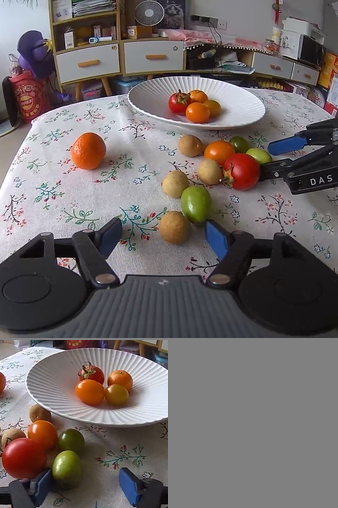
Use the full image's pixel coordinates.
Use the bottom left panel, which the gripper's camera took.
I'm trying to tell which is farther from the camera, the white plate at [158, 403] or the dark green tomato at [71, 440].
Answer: When the white plate at [158, 403] and the dark green tomato at [71, 440] are compared by camera distance, the farther is the white plate.
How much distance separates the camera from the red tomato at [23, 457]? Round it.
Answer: The red tomato at [23, 457] lies at roughly 0.14 m from the camera.
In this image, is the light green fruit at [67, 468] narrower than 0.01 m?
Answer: no
